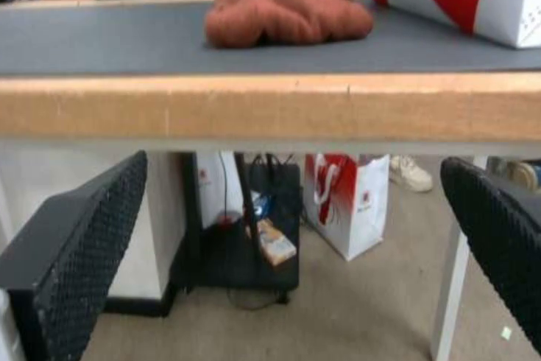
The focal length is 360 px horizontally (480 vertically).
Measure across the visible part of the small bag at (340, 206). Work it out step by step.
Physical size ~ 33.7 cm
Opposite edges: (305, 206), (386, 208)
Size in the image = sqrt((386 - 305)**2 + (208 - 206)**2) = 81 px
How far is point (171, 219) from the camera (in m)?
1.229
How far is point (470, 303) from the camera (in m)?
1.158
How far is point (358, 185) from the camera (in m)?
1.271
